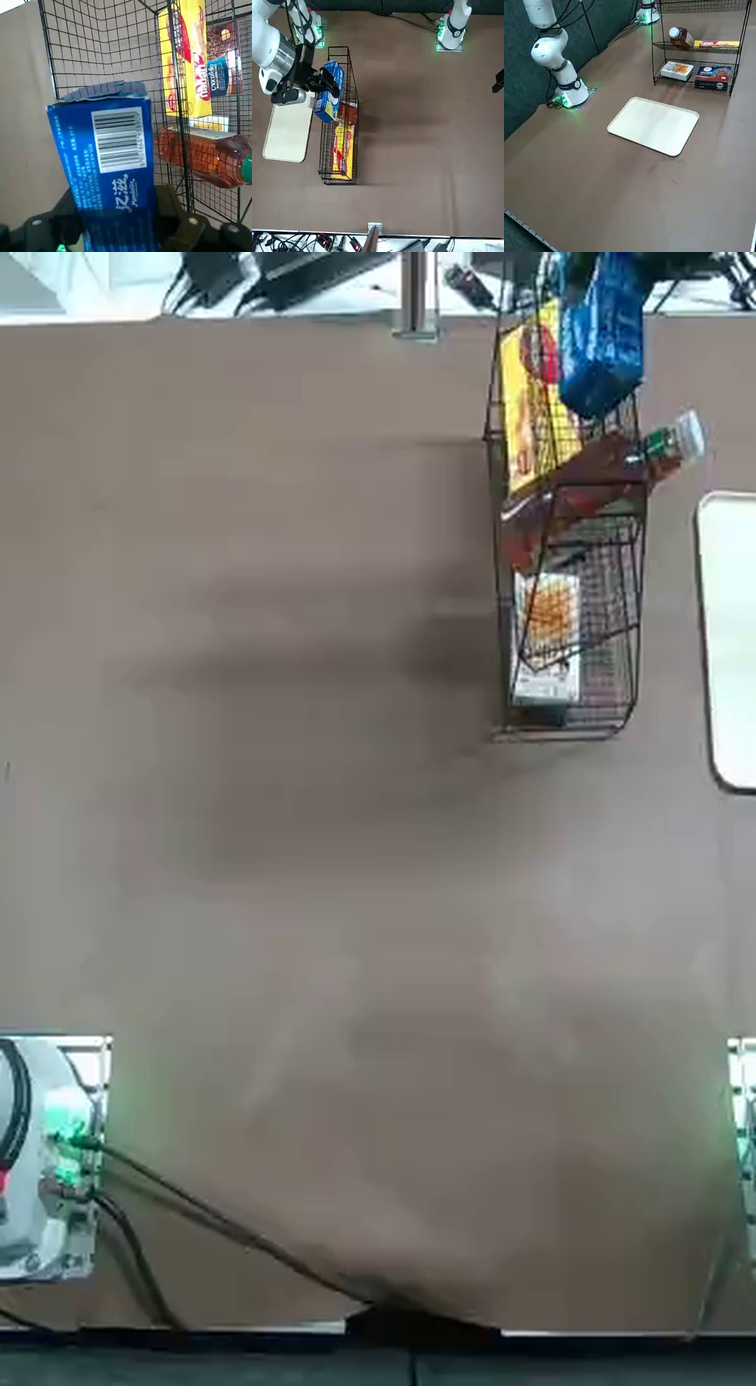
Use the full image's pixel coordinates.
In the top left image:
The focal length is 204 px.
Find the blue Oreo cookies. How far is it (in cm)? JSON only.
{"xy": [105, 163], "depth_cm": 9.6}
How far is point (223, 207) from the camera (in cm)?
57.8
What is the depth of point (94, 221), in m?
0.108
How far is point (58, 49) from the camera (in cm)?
72.3
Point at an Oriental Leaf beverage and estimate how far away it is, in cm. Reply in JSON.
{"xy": [223, 157], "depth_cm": 26.9}
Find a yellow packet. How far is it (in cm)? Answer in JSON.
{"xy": [183, 63], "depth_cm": 34.3}
